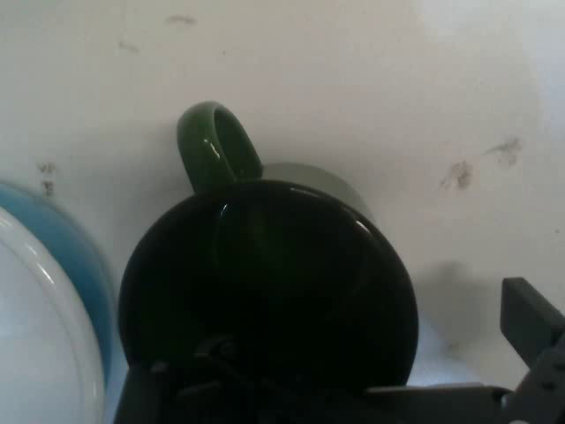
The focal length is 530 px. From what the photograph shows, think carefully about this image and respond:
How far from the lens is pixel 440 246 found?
0.230 metres

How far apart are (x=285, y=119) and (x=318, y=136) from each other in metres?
0.015

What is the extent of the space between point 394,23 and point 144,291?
13.7 centimetres

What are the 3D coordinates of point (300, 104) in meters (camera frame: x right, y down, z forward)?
(0.007, -0.044, 0.219)

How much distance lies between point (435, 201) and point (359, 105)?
5.2 centimetres

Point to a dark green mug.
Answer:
[266,283]

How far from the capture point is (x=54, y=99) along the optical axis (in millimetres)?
227

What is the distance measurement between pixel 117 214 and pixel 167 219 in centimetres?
7.9

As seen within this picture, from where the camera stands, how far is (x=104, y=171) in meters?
0.234

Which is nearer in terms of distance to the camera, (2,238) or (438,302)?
(2,238)

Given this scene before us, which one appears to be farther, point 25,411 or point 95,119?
point 25,411

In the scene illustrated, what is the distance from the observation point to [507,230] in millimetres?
226

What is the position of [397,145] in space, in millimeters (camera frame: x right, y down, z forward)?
(47, -27, 220)

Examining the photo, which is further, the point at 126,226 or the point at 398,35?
the point at 126,226

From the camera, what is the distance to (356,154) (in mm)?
223

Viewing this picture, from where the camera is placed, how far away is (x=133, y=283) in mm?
175

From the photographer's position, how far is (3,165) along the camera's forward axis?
9.24 inches

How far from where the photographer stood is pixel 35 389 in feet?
0.842
